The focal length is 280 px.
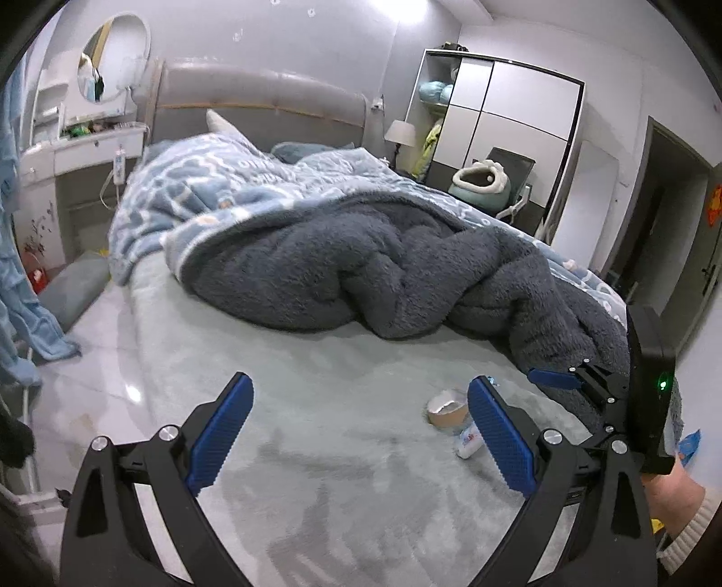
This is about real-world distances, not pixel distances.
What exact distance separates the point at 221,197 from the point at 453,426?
525mm

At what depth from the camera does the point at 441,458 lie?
22.2 centimetres

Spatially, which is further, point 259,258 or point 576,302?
point 576,302

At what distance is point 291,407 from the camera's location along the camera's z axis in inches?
9.50

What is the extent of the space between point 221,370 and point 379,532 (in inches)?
8.51

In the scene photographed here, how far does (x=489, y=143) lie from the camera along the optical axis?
1.763m

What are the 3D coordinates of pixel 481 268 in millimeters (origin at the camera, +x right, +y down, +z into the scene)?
(166, -41, 345)

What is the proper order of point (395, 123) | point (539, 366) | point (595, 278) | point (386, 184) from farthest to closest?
point (395, 123), point (386, 184), point (595, 278), point (539, 366)

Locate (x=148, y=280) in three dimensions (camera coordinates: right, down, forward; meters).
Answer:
(-0.350, -0.031, 0.364)

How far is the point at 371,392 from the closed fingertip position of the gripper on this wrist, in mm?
162

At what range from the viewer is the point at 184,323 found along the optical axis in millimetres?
299

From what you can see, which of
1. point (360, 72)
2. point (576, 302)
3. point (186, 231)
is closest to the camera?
point (186, 231)

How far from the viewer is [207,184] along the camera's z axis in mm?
466

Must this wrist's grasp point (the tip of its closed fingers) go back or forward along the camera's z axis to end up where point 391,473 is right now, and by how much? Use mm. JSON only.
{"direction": "forward", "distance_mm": 73}

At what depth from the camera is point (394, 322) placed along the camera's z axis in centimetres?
35.5

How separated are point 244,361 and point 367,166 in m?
1.536

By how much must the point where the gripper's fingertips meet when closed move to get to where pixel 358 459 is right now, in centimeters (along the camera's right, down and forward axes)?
(0.0, 10.4, 8.0)

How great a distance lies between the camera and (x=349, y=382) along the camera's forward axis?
28.4 centimetres

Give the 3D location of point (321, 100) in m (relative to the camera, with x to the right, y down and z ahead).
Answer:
(-0.242, -1.299, 1.461)

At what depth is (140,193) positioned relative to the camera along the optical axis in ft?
1.659

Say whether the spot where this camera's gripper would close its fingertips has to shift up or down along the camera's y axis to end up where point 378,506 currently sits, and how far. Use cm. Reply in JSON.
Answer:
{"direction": "down", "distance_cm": 13.1}

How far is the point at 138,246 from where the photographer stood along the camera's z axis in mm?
416

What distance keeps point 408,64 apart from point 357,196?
2424mm

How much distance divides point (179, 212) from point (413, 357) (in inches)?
19.74

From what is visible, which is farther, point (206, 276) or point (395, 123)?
point (395, 123)

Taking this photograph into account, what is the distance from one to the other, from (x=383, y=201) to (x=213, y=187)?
0.338 meters

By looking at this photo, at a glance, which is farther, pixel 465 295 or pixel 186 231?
pixel 465 295
